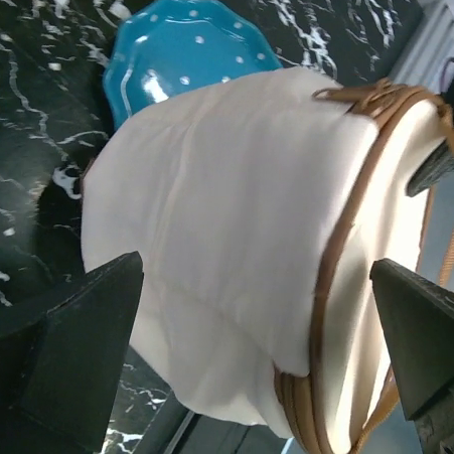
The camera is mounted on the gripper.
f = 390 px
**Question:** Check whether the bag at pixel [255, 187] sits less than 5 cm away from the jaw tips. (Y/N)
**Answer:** Y.

